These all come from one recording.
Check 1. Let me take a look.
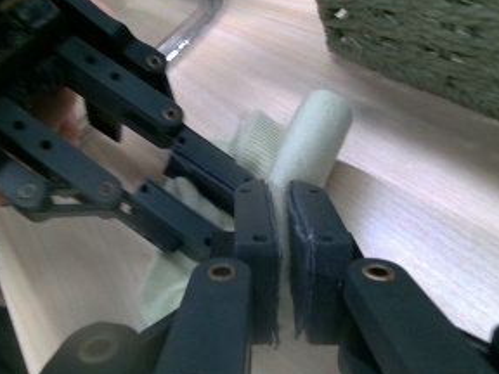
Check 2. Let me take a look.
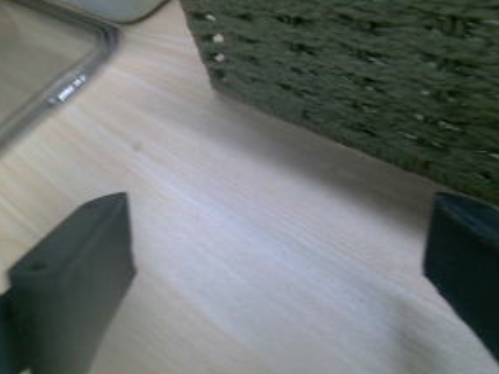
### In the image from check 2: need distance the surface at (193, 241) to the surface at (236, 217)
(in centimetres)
2.1 centimetres

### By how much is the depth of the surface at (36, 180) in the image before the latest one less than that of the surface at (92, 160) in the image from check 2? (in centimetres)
8.9 centimetres

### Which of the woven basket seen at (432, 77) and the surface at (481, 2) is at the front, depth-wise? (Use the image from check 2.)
the surface at (481, 2)

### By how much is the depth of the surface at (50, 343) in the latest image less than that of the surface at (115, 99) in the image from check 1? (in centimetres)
7.0 centimetres

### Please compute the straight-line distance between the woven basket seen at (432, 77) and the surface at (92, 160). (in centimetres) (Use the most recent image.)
16.5 centimetres

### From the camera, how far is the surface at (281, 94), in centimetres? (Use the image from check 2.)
16.9 centimetres

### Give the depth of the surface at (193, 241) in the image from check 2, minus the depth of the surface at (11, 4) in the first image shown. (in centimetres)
3.5 centimetres

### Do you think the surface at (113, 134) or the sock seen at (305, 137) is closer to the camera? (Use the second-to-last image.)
the sock seen at (305, 137)

